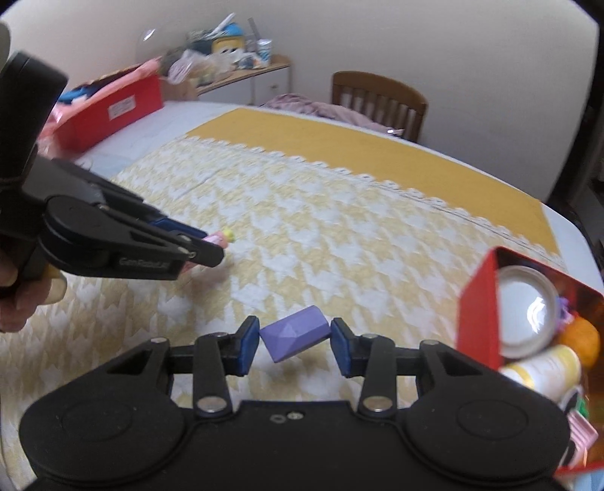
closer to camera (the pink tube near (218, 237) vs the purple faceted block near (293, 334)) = the purple faceted block
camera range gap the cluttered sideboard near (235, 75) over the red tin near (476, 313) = 24.7 in
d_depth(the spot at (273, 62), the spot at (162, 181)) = 25.2 in
